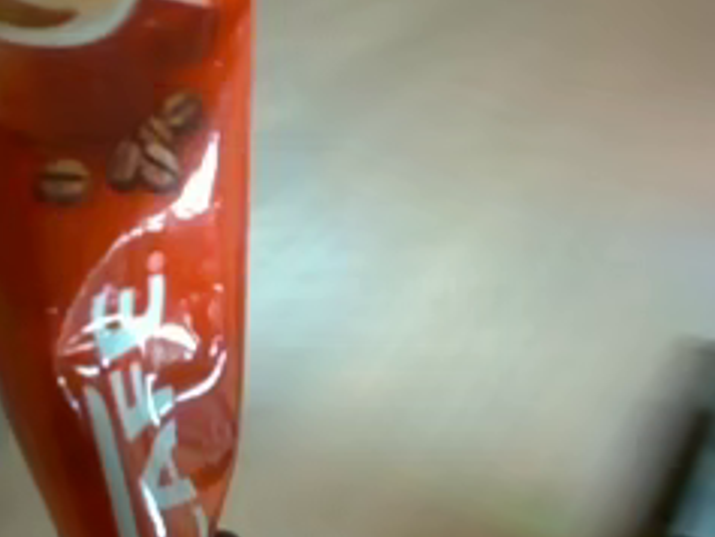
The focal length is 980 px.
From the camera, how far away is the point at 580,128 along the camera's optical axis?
14.20 inches

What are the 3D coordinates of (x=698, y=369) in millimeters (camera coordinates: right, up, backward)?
(170, -51, -548)

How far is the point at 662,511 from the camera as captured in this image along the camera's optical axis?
0.47 m

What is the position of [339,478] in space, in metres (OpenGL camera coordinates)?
(-0.006, -0.052, -0.251)

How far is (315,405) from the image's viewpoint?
237mm

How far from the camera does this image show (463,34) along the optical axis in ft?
0.90

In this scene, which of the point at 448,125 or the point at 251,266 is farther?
the point at 448,125

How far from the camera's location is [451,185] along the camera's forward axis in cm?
28.3

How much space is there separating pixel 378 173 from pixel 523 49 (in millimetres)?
90

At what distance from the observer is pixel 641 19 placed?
1.317 ft

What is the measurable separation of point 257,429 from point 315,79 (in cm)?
7.8

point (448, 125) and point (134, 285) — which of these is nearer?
point (134, 285)

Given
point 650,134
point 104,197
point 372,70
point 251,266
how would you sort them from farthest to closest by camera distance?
point 650,134 → point 372,70 → point 251,266 → point 104,197

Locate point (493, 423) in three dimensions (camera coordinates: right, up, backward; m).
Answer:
(0.041, -0.050, -0.331)

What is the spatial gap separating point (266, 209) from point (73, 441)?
0.14m

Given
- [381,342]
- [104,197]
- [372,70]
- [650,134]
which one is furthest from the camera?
[650,134]

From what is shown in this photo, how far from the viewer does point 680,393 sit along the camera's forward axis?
52.5cm

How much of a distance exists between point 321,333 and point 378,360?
0.03m

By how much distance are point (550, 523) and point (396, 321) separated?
16.1 cm

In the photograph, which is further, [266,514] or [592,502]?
[592,502]

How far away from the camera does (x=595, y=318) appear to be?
15.89 inches

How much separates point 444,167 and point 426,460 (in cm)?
8.4

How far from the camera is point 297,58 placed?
21.1 centimetres
